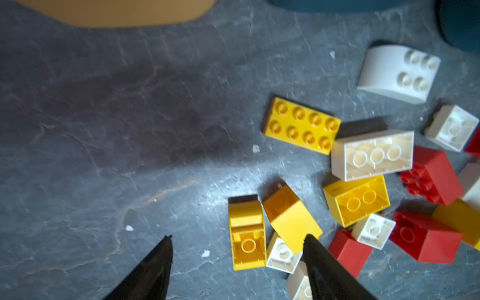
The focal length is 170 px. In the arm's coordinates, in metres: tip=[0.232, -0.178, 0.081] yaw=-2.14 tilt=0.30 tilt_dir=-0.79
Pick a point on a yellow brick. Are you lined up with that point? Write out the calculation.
Yellow brick: pixel (295, 124)
Spot straight below the gripper: (231, 190)
Offset right in the picture: about 0.057 m
Offset up in the picture: about 0.061 m
Picture right, in the arm's axes = (cos(yaw), sin(yaw)) = (cos(-2.14), sin(-2.14)) = (-0.539, -0.842)
Picture up, in the arm's axes = (-sin(yaw), cos(yaw)) = (0.842, -0.539)
Move = offset right * picture right + offset up * picture up = 0.057 * (-0.539, -0.842) + 0.061 * (0.842, -0.539) = (0.021, -0.081) m
New position = tip + move = (0.232, -0.178) + (0.021, -0.081) = (0.253, -0.259) m
Length of the move = sqrt(0.021^2 + (-0.081)^2) = 0.084 m
Lined up (within 0.02 m)? 0.084 >= 0.02, so no
